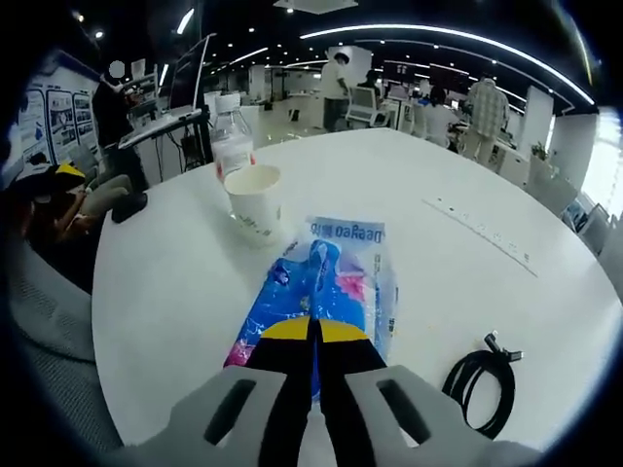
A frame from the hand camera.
sensor-to-white round table at pixel (174, 292) distance = 0.188 metres.
the blue wipes packet at pixel (327, 282) camera depth = 0.166 metres.
the paper cup at pixel (255, 199) or the spot at (413, 75) in front = The paper cup at pixel (255, 199).
less depth (the spot at (403, 63) vs the spot at (350, 70)) = The spot at (403, 63).
lens-to-spot at (356, 325) distance = 0.150 metres.
measured depth of the spot at (280, 293) = 0.171 metres.
